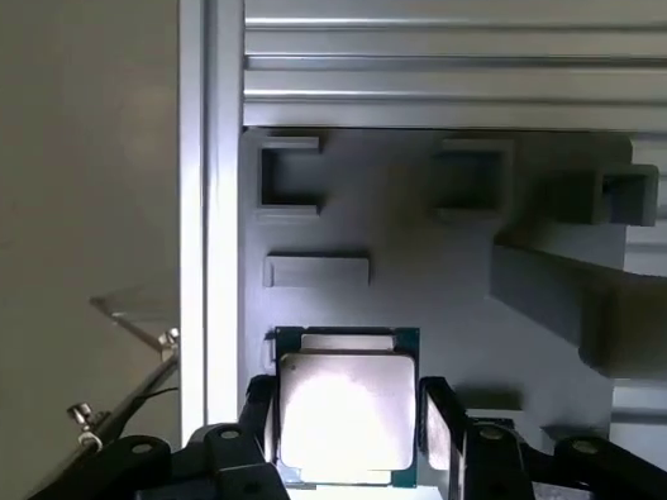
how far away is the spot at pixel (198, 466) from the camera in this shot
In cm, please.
10.4
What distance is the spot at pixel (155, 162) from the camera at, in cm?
106.5
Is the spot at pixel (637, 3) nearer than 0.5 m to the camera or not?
yes
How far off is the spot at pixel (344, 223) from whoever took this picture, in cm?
27.9
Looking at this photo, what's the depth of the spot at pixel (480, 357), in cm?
28.6
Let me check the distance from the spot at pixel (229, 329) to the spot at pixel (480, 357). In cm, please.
14.4
